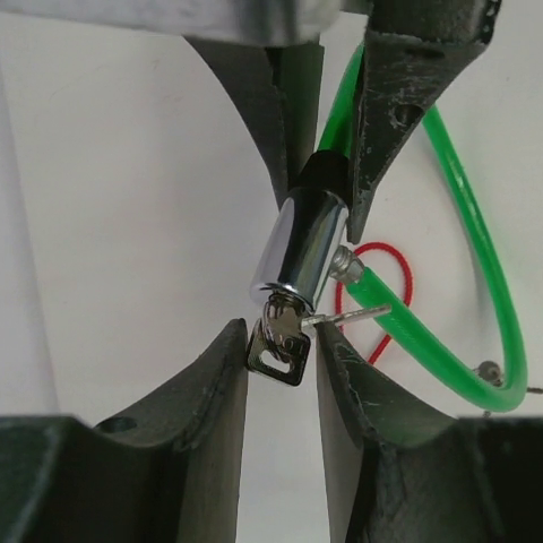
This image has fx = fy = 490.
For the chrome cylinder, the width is 2 centimeters.
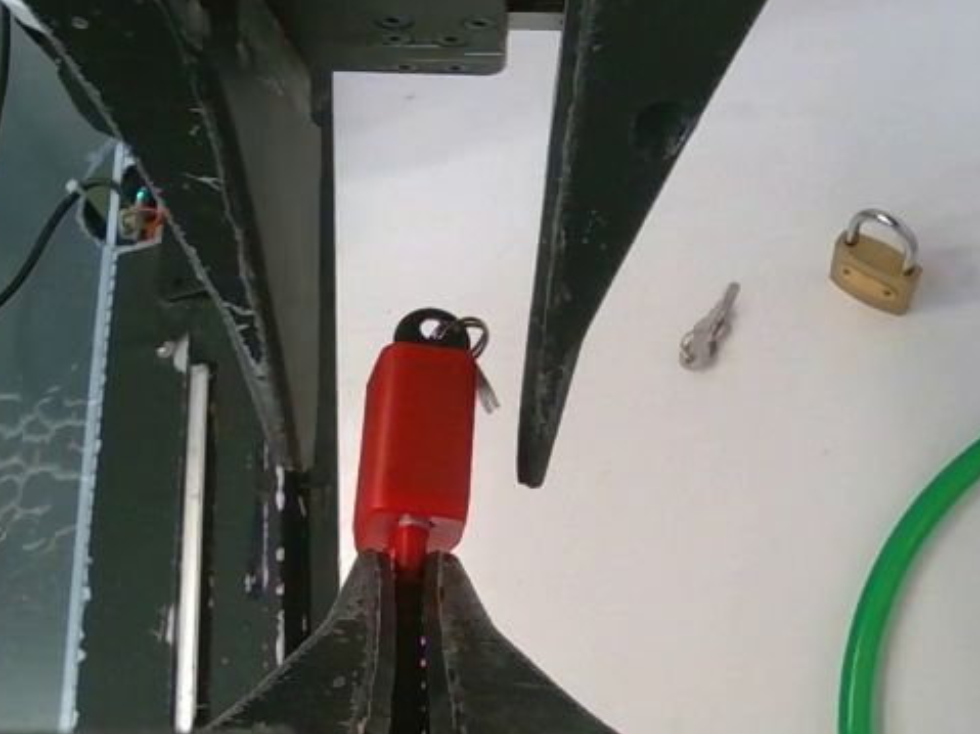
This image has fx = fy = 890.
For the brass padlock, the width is 4 centimeters.
